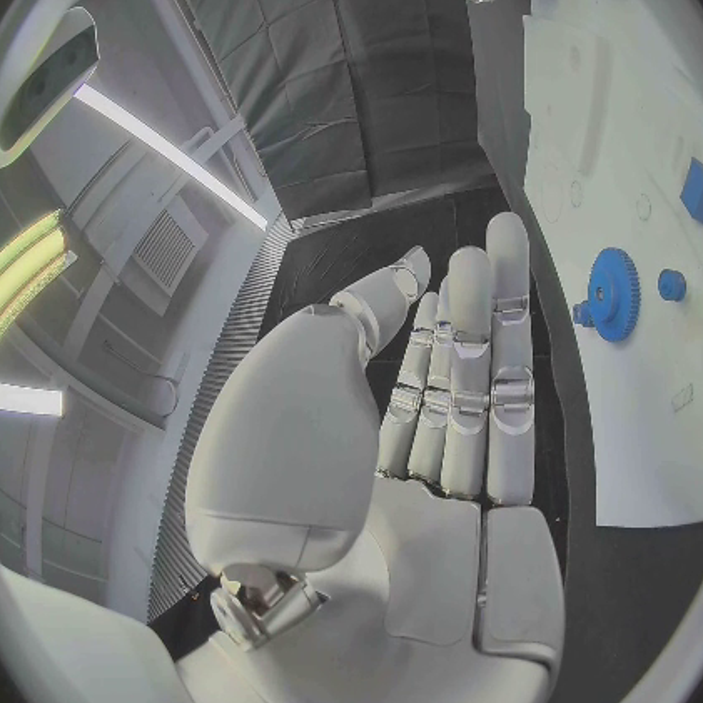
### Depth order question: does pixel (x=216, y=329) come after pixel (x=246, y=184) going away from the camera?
No.

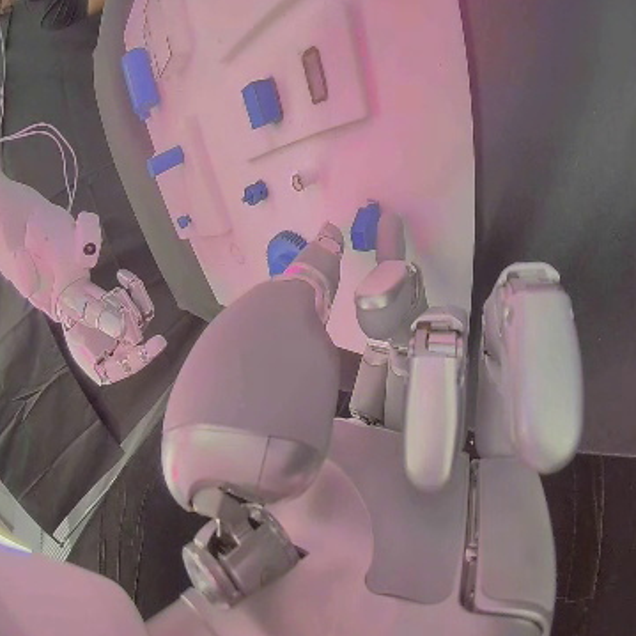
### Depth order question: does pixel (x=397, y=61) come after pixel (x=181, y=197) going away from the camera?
No.

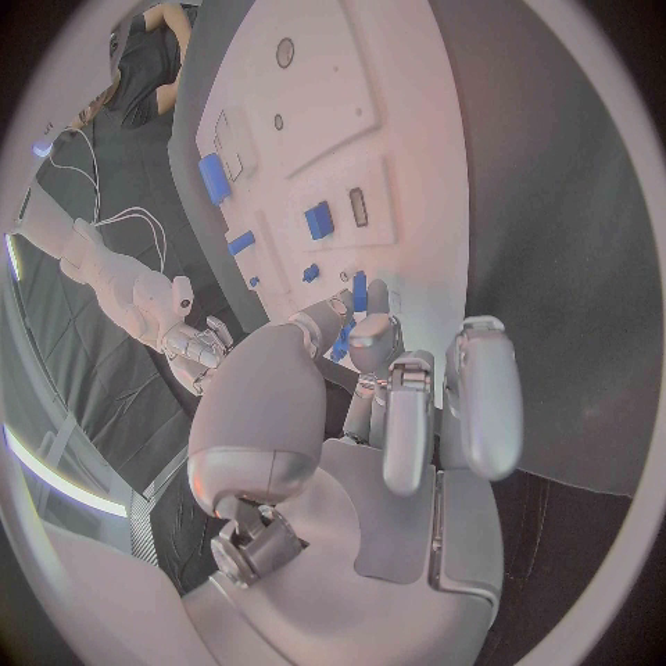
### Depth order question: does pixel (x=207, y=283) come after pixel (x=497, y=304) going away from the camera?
Yes.

